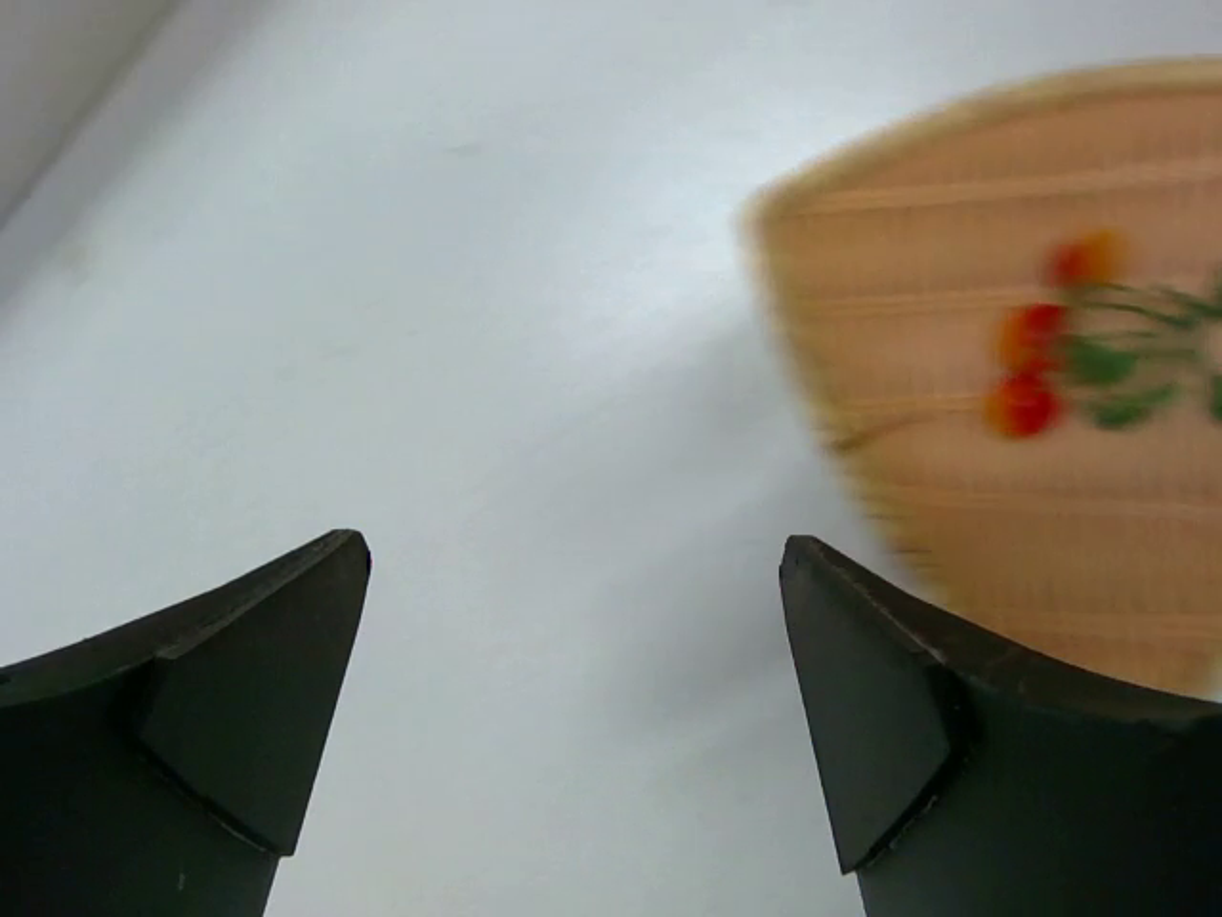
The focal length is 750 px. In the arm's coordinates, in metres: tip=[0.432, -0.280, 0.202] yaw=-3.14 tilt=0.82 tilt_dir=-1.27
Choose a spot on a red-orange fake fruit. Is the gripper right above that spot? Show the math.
Red-orange fake fruit: at (1020, 409)
Spot straight below the gripper: (717, 457)
Gap right in the image: about 0.115 m
Gap up in the image: about 0.024 m
Image right, in the arm's axes = (cos(yaw), sin(yaw)) = (cos(-3.14), sin(-3.14)) = (-1.000, -0.002)
Image up, in the arm's axes = (-sin(yaw), cos(yaw)) = (0.002, -1.000)
Move = gap right * image right + gap up * image up = 0.115 * (-1.000, -0.002) + 0.024 * (0.002, -1.000) = (-0.115, -0.024) m
Target = tip + move = (0.432, -0.280) + (-0.115, -0.024) = (0.317, -0.304) m
Length of the move = sqrt((-0.115)^2 + (-0.024)^2) = 0.117 m
Lined up (within 0.02 m)? 0.117 >= 0.02, so no
